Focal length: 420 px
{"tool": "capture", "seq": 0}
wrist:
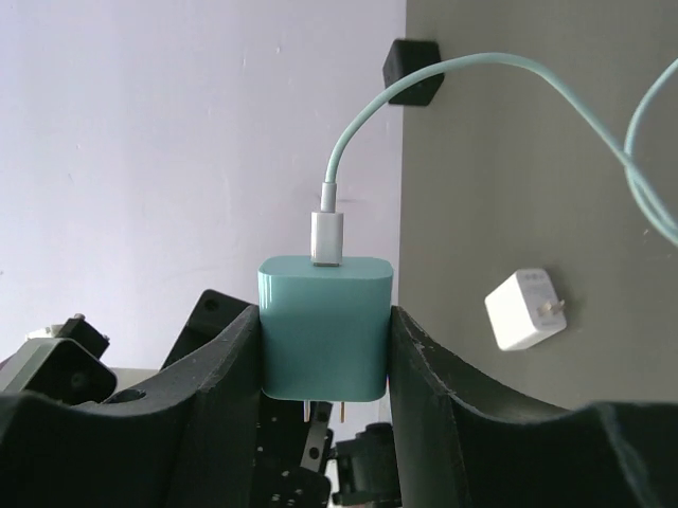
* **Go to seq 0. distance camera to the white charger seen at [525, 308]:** 13.1 inches.
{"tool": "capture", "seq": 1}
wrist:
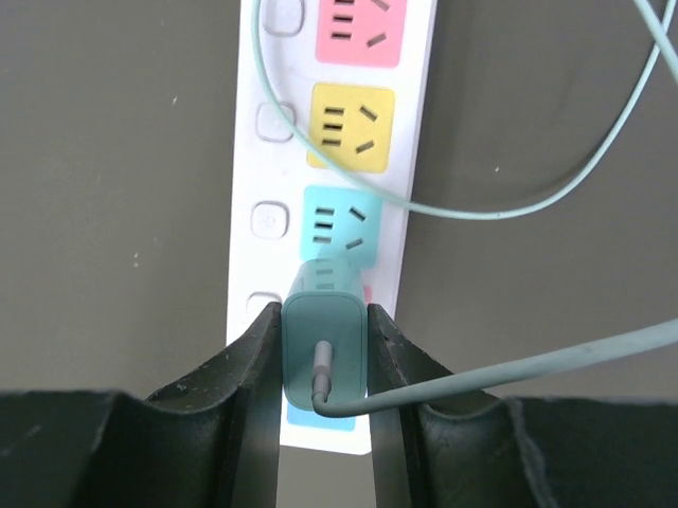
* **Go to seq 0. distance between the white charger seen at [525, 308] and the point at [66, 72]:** 28.5 inches.
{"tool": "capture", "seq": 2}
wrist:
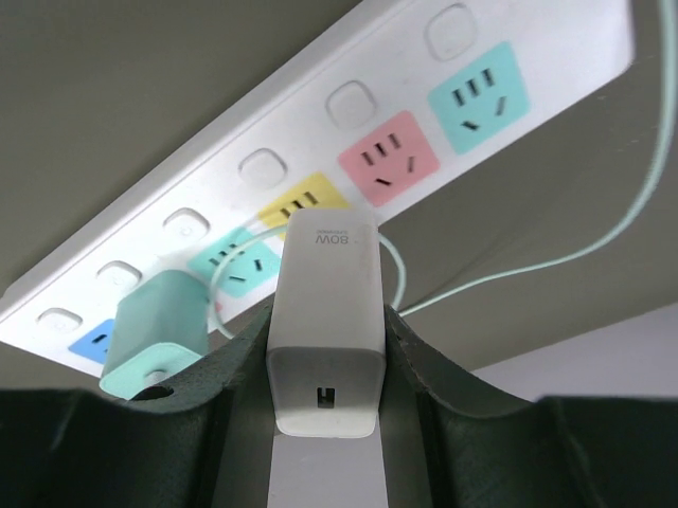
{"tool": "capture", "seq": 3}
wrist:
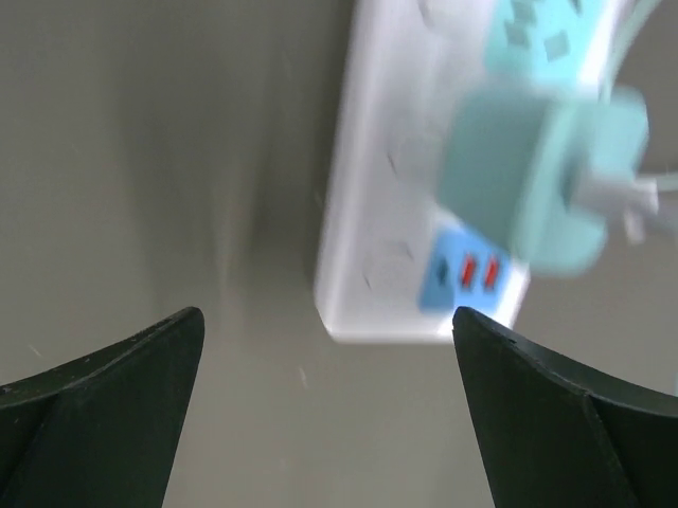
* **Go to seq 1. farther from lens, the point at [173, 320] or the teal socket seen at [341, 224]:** The point at [173, 320].
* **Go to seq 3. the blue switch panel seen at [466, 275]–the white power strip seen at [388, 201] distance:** 1.7 inches.
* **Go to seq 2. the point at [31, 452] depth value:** 1.2 inches.
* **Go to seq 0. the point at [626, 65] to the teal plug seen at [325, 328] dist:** 11.2 inches.
